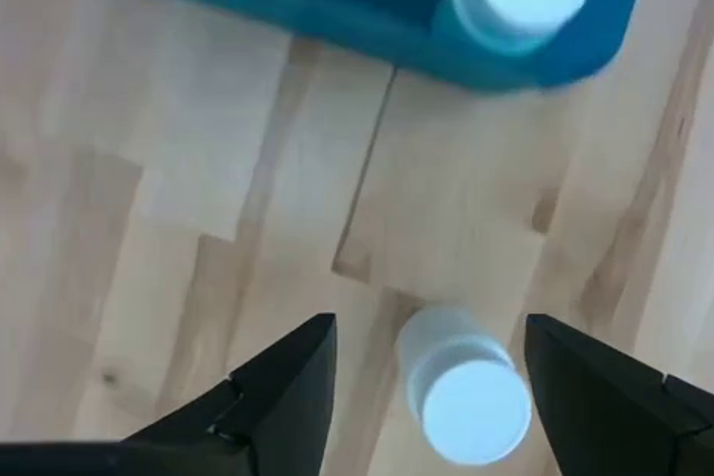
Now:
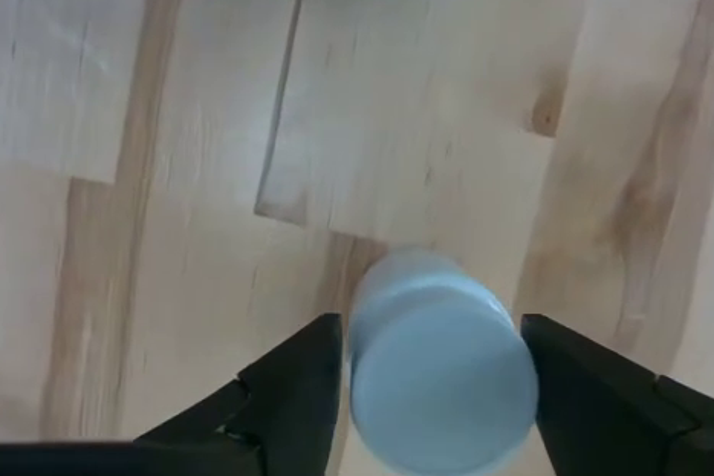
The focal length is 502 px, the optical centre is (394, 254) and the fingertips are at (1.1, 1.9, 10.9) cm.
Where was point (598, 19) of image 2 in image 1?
[583, 156]
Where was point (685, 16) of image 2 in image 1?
[642, 161]
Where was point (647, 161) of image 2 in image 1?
[608, 256]
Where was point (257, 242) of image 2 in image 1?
[331, 290]
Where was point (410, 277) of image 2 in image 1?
[439, 324]
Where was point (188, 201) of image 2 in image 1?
[285, 258]
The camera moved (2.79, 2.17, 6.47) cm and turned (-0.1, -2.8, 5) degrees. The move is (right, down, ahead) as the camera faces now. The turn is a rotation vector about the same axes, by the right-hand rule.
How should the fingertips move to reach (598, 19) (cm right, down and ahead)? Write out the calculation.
Same point in image 1: (583, 156)
Lens distortion: small
With the camera's turn undone = (583, 156) rotated by (0.1, 2.8, -5) degrees = (602, 136)
Shift in y = 136 − 19 = 117 px
Pixels from centre = 136 − 254 = -118 px
Depth = (focal length × move down − pixels from centre × move ahead) ÷ shift = (502 × 2.17 − (-118) × 6.47) ÷ 117 = (1089.34 − (-763.46)) ÷ 117 = 1852.8 ÷ 117 = 15.8 cm
Right of the camera = (x − centre x) × depth ÷ focal length = (598 − 394) × 15.8 ÷ 502 = 6.4 cm
Down from the camera = (y − centre y) × depth ÷ focal length = (19 − 254) × 15.8 ÷ 502 = -7.4 cm
From the fingertips = (right, down, depth) − fingertips = (6.4, -7.4, 15.8) − (1.1, 1.9, 10.9) = (5.3, -9.3, 4.9) cm
Between the fingers? no
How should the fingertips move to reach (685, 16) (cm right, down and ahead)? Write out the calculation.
Same point in image 1: (642, 161)
Lens distortion: small
With the camera's turn undone = (642, 161) rotated by (0.1, 2.8, -5) degrees = (664, 135)
Shift in y = 135 − 16 = 119 px
Pixels from centre = 135 − 254 = -119 px
Depth = (focal length × move down − pixels from centre × move ahead) ÷ shift = (502 × 2.17 − (-119) × 6.47) ÷ 119 = (1089.34 − (-769.93)) ÷ 119 = 1859.27 ÷ 119 = 15.6 cm
Right of the camera ≈ 9.2 cm
Down from the camera ≈ -7.5 cm
From the fingertips = (right, down, depth) − fingertips = (9.2, -7.5, 15.6) − (1.1, 1.9, 10.9) = (8.1, -9.4, 4.7) cm
Between the fingers? no
